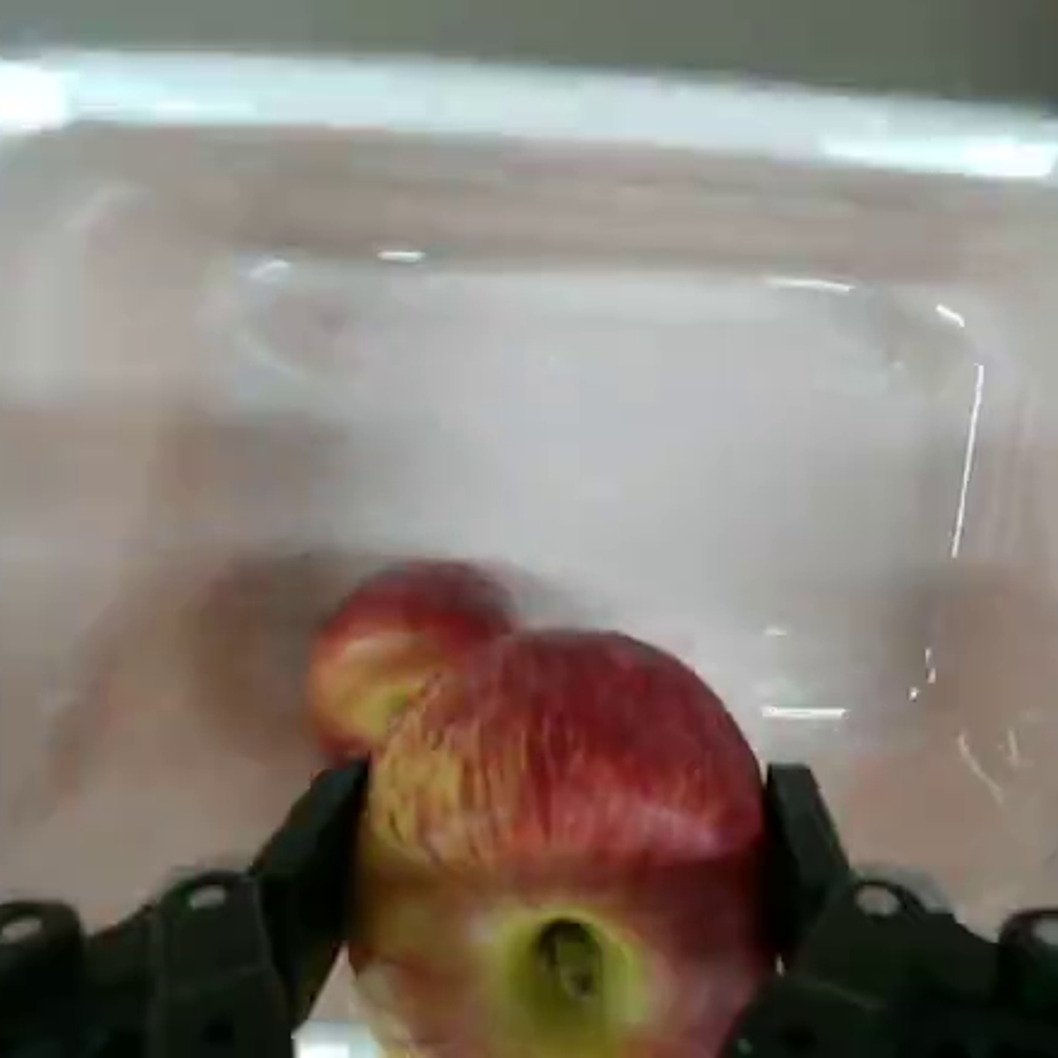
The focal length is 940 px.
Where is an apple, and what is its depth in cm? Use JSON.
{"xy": [561, 852], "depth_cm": 11.6}
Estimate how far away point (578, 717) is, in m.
0.127
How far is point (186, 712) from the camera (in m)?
0.374
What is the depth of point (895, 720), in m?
0.376
